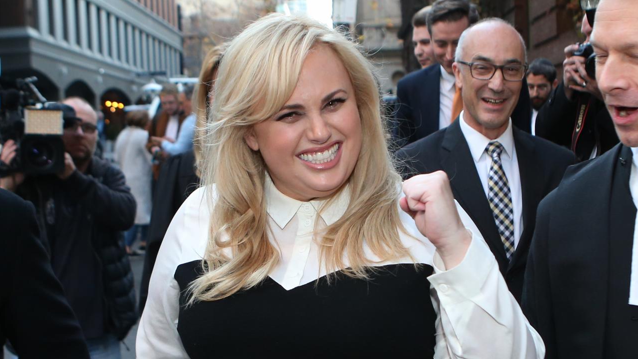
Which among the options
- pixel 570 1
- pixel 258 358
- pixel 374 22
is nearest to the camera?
pixel 258 358

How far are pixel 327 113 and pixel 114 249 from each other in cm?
250

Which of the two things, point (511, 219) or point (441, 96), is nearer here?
point (511, 219)

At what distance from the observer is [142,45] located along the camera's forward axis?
59.7 metres

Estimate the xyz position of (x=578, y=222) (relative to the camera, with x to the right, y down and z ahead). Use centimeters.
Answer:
(79, 13, 218)

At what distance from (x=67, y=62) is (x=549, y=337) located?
1616 inches

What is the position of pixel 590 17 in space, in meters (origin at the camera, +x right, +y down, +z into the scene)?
(0.95, -0.57, 2.52)

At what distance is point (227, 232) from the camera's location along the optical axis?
7.73ft

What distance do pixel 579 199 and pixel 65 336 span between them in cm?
173

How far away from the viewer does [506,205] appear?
11.1 feet

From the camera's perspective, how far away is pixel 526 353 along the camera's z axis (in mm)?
1903

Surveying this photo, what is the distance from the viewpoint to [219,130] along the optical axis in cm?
248

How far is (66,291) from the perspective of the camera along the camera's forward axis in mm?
4160

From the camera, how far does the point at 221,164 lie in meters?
2.51

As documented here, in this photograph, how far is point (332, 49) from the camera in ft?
7.58

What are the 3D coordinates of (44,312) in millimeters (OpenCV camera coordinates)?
(-889, 431, 2322)

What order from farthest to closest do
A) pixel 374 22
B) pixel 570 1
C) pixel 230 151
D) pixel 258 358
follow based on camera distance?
pixel 374 22 → pixel 570 1 → pixel 230 151 → pixel 258 358

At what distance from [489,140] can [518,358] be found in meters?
1.83

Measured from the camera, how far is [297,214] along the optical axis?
94.2 inches

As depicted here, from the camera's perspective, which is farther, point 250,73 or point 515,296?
point 515,296

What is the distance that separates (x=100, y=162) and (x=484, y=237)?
2.67 meters

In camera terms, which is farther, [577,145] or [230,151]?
[577,145]

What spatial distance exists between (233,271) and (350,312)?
1.31 ft
